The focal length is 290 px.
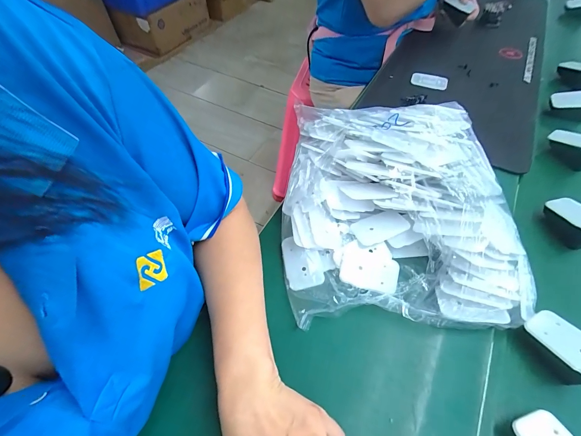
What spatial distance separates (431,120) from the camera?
40.5 centimetres

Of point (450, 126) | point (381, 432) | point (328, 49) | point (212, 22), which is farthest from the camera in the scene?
point (212, 22)

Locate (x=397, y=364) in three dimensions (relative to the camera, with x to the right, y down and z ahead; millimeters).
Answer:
(111, 153, 306)

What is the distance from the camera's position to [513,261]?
32.6cm

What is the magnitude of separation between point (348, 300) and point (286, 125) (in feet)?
2.945

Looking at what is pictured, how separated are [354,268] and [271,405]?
0.172 meters

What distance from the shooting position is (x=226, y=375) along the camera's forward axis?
0.256 metres

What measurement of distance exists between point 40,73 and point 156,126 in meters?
0.079

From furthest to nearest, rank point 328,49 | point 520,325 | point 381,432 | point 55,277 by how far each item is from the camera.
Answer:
point 328,49
point 520,325
point 381,432
point 55,277

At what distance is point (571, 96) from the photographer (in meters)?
0.540

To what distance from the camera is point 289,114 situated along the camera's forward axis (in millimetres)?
1038

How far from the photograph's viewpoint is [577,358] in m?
0.286

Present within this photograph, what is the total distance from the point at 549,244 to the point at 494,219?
0.511ft

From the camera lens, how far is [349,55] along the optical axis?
76.7cm

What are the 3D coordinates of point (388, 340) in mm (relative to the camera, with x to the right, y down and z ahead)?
(106, 133, 318)

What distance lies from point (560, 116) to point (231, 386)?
723 millimetres

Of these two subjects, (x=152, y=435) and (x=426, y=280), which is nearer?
(x=152, y=435)

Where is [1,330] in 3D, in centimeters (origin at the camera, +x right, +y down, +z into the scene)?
(-14.4, 5.6, 14.7)

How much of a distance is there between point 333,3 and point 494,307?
0.713 m

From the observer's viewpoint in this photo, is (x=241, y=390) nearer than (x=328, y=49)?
Yes

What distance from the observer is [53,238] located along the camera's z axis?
0.138 metres

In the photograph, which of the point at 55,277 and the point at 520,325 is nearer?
the point at 55,277

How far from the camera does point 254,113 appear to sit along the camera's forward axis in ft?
5.601
